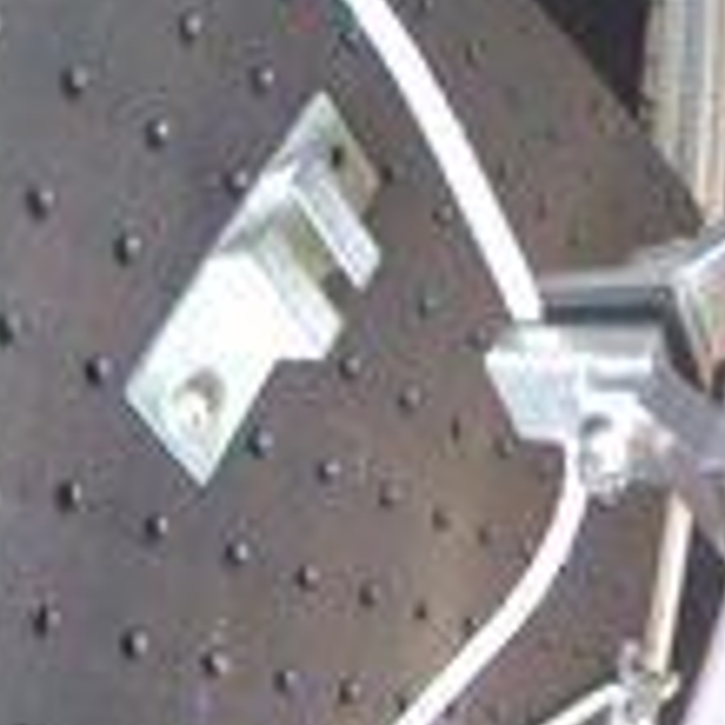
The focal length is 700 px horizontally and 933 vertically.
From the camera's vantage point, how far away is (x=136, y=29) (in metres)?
0.17

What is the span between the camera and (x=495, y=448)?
0.831 feet

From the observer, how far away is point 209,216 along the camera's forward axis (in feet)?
0.60

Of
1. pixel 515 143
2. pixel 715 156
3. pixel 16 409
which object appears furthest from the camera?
pixel 715 156

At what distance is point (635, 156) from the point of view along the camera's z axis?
0.31 m

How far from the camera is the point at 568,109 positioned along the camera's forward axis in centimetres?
27.8

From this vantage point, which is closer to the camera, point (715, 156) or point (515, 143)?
point (515, 143)

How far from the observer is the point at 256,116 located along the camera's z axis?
192mm

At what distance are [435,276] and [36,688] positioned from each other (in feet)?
0.51

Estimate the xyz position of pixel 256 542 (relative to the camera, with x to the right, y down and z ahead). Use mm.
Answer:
(-30, 38, 194)

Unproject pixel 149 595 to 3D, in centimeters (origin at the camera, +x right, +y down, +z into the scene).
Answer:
(-5.6, 4.6, 17.4)

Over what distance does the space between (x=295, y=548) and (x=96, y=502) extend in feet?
0.20

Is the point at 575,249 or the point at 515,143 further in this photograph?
the point at 575,249

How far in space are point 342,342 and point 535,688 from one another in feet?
0.47

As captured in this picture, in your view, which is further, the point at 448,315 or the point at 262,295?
the point at 448,315

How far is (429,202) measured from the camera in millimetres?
231

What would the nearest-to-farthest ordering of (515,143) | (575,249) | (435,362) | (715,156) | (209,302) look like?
(209,302) < (435,362) < (515,143) < (575,249) < (715,156)

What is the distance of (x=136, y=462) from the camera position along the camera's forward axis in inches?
6.79

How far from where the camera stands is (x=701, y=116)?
0.39m

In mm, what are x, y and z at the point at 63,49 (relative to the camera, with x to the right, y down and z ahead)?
(-75, -59, 158)

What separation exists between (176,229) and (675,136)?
0.35 meters

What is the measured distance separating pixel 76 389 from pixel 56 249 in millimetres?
26

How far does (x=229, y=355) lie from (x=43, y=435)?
0.171 feet
